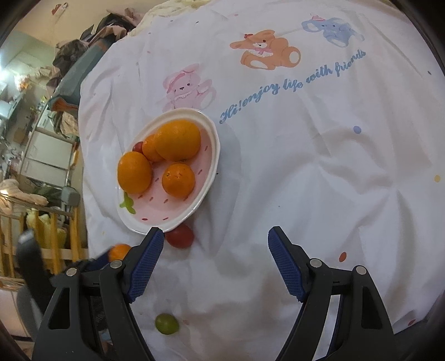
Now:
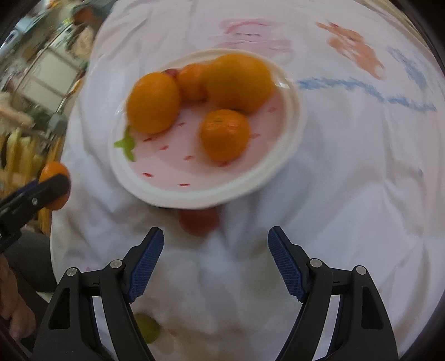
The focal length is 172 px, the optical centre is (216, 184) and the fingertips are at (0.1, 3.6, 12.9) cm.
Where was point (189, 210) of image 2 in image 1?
[169, 231]
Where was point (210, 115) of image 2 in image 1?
[166, 171]
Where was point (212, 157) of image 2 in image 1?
[176, 197]
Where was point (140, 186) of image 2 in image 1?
[142, 227]
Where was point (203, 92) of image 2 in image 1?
[161, 154]
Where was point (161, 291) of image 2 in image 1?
[172, 293]
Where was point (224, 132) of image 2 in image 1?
[174, 181]
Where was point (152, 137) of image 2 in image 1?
[142, 194]
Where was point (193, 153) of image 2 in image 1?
[167, 197]
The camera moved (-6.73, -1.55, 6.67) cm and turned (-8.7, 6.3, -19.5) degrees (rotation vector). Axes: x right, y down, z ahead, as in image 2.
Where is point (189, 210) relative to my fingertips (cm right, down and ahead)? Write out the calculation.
In image 1: (169, 231)
Lens distortion: too large to triangulate
Estimated depth ≈ 12.8 cm
Right of the camera = (x - centre x) · depth / focal length = (189 - 216) · 12.8 / 172 = -2.0 cm
Down from the camera = (y - centre y) · depth / focal length = (210 - 184) · 12.8 / 172 = 1.9 cm
Offset = (right, down, depth) - fingertips = (-2.0, 1.9, 12.8) - (0.1, 3.6, 12.9) = (-2.1, -1.7, -0.1) cm
Would the fingertips close on that exact spot? maybe
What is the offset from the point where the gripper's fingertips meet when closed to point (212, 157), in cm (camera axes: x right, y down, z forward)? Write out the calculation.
In image 1: (176, 197)
Lens distortion: small
Without the rotation = (176, 197) rotated by (8.7, -6.3, 19.5) degrees = (158, 153)
Disparity in x = 158 - 212 = -54 px
Pixels from centre = 158 - 216 = -58 px
Depth = (focal length · move right - pixels from centre · move ahead) / disparity = (172 · (-6.73) - (-58) · 6.67) / (-54) = (-1157.56 - (-386.86)) / (-54) = -770.7 / (-54) = 14.3 cm
Right of the camera = (x - centre x) · depth / focal length = (212 - 216) · 14.3 / 172 = -0.3 cm
Down from the camera = (y - centre y) · depth / focal length = (157 - 184) · 14.3 / 172 = -2.2 cm
Offset = (right, down, depth) - fingertips = (-0.3, -2.2, 14.3) - (0.1, 3.6, 12.9) = (-0.4, -5.8, 1.4) cm
Would the fingertips close on that exact spot? no
